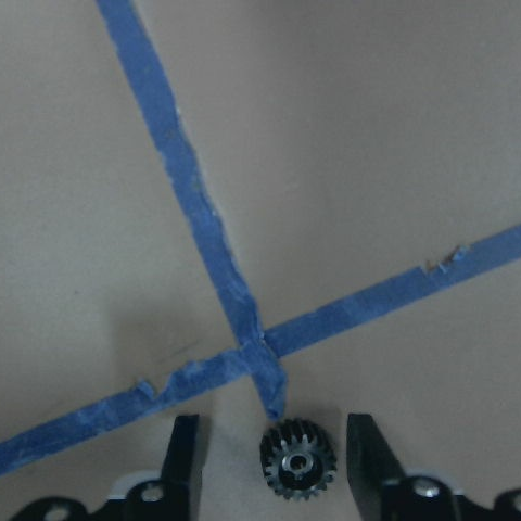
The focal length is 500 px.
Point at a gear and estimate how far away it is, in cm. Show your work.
Position in the image: (297, 456)
Edges: (264, 471), (330, 447)
Span in the image = √((330 - 264)² + (471 - 447)²) = 70 px
True span ≈ 2.1 cm
Distance from the camera = focal length · true span / span in the image = 500 · 2.1 / 70 = 15.0 cm
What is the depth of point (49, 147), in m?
0.138
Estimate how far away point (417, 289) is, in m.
0.153
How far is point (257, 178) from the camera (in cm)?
14.4
